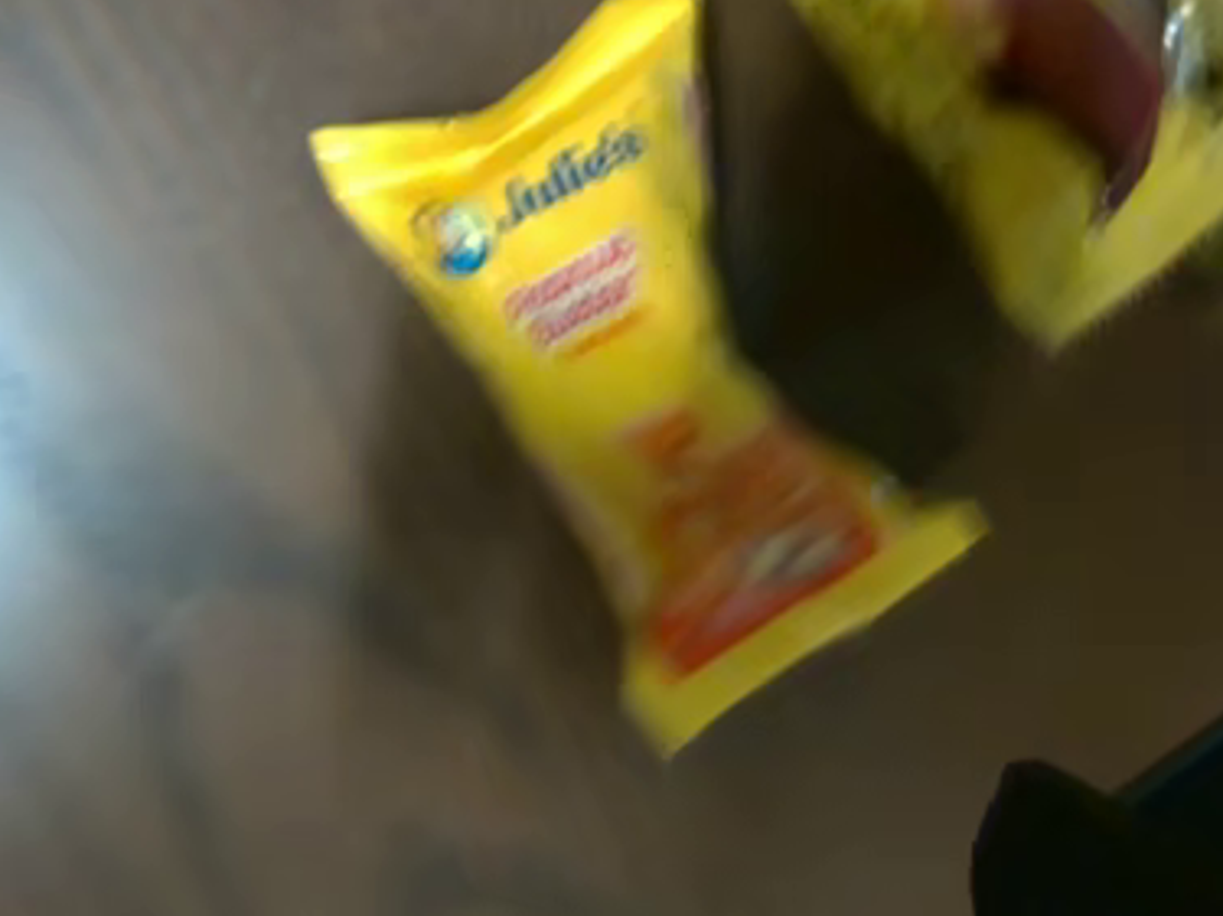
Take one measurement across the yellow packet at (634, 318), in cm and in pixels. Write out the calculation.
True span ≈ 10.7 cm
Opposite edges: (515, 93), (810, 649)
Apparent span = √((810 − 515)² + (649 − 93)²) = 629 px
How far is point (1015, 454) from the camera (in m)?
0.213
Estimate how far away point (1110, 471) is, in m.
0.218
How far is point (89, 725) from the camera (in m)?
0.193
